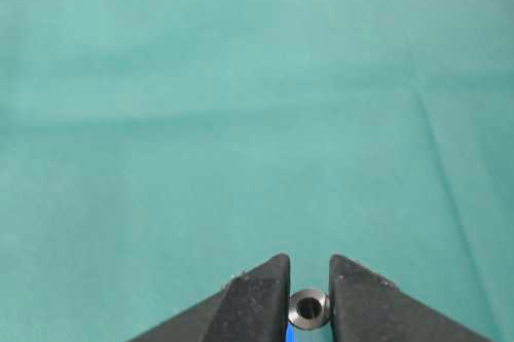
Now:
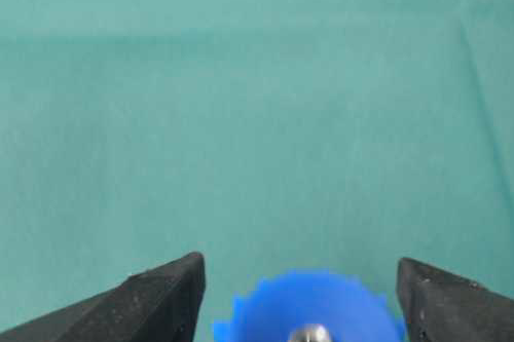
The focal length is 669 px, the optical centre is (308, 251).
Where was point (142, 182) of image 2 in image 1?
[156, 238]
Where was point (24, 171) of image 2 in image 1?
[56, 233]
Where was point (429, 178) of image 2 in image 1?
[396, 226]
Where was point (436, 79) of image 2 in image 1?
[400, 143]
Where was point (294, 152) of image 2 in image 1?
[283, 209]
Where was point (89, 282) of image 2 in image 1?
[115, 324]
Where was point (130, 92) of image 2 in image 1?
[143, 164]
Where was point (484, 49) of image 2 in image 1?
[440, 117]
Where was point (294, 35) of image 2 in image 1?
[280, 110]
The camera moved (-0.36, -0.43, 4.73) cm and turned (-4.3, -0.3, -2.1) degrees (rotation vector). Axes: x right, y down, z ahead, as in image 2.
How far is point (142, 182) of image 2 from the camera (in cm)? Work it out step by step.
Match in image 1: (156, 238)
Lens distortion: small
Corrected for the turn = (156, 238) rotated by (4.3, 0.3, 2.1) degrees = (160, 182)
Disparity in x = 160 - 142 = 18 px
Pixels from centre = 160 - 308 = -148 px
Depth = (focal length · move right - pixels from centre · move ahead) / disparity = (669 · (-0.36) - (-148) · 4.73) / 18 = (-240.84 - (-700.04)) / 18 = 459.2 / 18 = 25.5 cm
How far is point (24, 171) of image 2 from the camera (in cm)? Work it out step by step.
Match in image 1: (56, 233)
Lens distortion: small
Corrected for the turn = (56, 233) rotated by (4.3, 0.3, 2.1) degrees = (60, 173)
Disparity in x = 60 - 24 = 36 px
Pixels from centre = 60 - 308 = -248 px
Depth = (focal length · move right - pixels from centre · move ahead) / disparity = (669 · (-0.36) - (-248) · 4.73) / 36 = (-240.84 - (-1173.04)) / 36 = 932.2 / 36 = 25.9 cm
